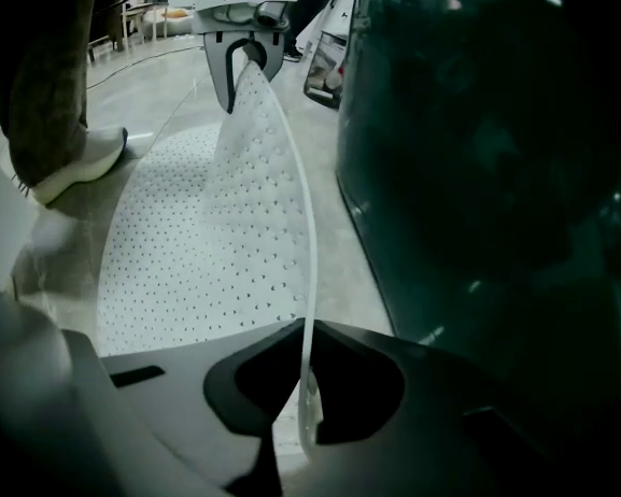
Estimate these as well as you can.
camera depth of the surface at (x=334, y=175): 15.2 inches.
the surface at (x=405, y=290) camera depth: 9.6 inches.
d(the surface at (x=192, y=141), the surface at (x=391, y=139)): 15.1 inches.
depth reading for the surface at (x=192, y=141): 10.3 inches.
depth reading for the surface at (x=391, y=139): 7.4 inches.
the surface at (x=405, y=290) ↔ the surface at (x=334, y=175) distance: 12.1 inches.
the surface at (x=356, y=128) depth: 9.5 inches.
